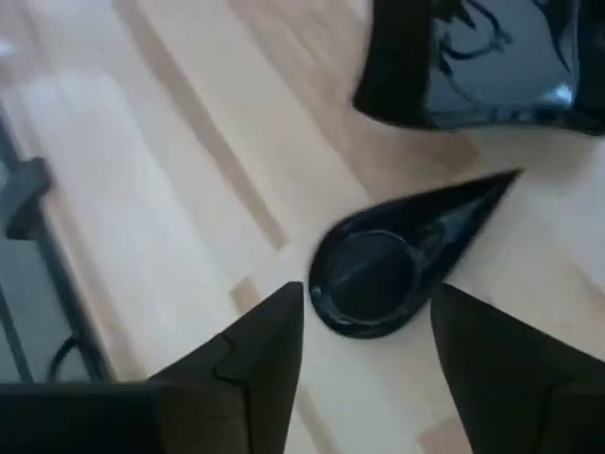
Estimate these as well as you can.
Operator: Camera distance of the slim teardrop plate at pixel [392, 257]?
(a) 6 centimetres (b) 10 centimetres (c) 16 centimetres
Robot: c
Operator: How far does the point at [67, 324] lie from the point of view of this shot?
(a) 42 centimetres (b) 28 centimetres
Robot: b
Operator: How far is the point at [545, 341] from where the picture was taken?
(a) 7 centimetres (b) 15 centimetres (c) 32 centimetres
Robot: a
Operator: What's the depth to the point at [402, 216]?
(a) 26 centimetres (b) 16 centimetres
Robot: b
